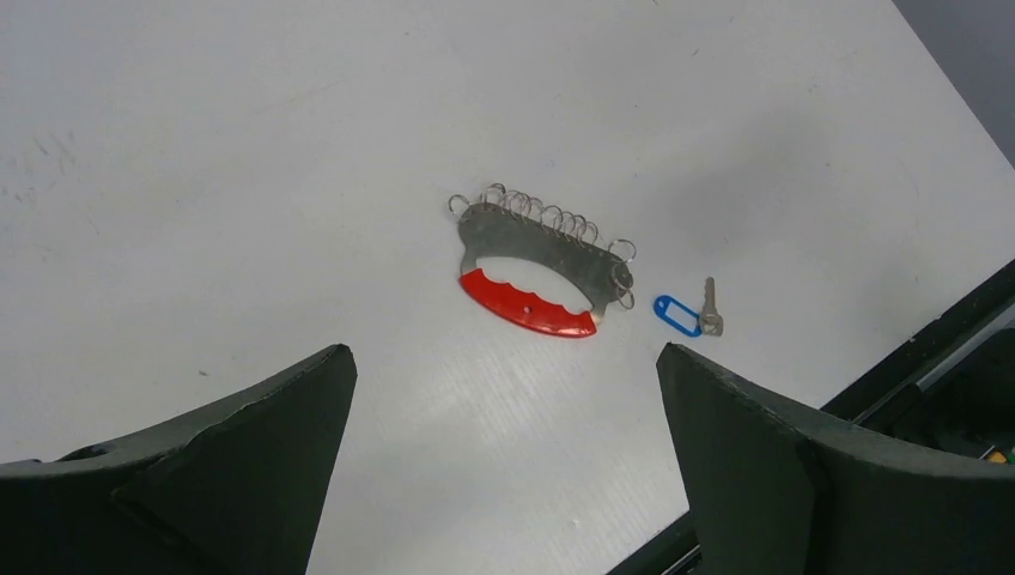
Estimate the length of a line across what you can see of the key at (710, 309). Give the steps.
Actual size: about 5.1 cm
Opposite edges: (710, 277), (710, 334)
Size in the image = 334 - 277 = 57 px
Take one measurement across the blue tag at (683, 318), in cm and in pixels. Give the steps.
Actual size: about 4.8 cm
Opposite edges: (655, 300), (701, 330)
Size in the image = sqrt((701 - 655)^2 + (330 - 300)^2) = 55 px
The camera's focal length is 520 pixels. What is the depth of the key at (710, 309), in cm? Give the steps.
Distance from the camera = focal length * actual size / size in the image = 520 * 5.1 / 57 = 46.5 cm
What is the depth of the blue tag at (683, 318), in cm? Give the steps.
Distance from the camera = focal length * actual size / size in the image = 520 * 4.8 / 55 = 45.4 cm
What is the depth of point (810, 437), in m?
0.081
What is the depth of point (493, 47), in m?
0.475
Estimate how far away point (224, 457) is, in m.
0.082
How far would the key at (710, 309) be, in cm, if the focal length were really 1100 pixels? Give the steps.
Distance from the camera = focal length * actual size / size in the image = 1100 * 5.1 / 57 = 98.4 cm
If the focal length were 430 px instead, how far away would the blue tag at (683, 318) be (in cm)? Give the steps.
Distance from the camera = focal length * actual size / size in the image = 430 * 4.8 / 55 = 37.5 cm
